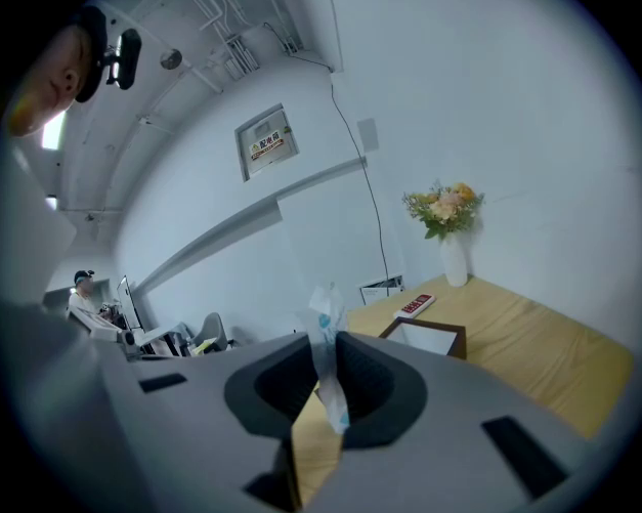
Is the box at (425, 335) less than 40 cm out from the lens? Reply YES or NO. YES.
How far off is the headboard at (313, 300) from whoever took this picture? No headboard in view, so I can't say.
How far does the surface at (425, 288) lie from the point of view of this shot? 48.1 cm.
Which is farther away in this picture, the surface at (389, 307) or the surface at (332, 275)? The surface at (332, 275).
